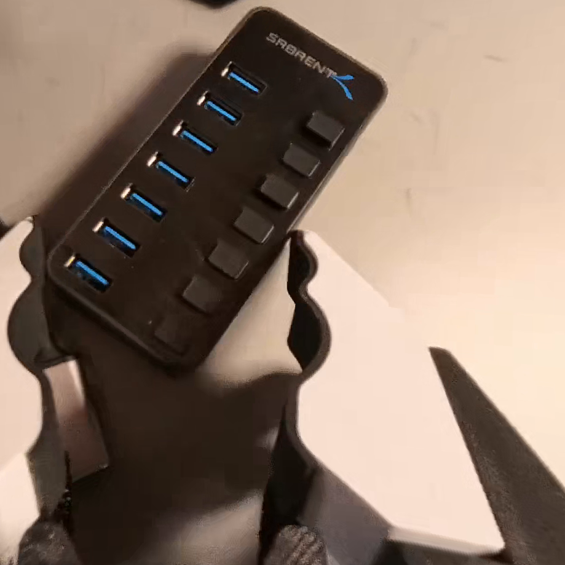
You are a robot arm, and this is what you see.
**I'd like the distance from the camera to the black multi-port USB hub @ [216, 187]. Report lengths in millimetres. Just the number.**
135

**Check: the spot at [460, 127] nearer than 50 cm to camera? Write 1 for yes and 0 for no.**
1

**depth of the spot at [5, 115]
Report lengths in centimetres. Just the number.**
14.6

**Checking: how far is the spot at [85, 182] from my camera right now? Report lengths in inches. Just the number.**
5.9

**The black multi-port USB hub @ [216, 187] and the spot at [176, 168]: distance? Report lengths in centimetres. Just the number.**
1.2

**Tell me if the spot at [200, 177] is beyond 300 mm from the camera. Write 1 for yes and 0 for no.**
0

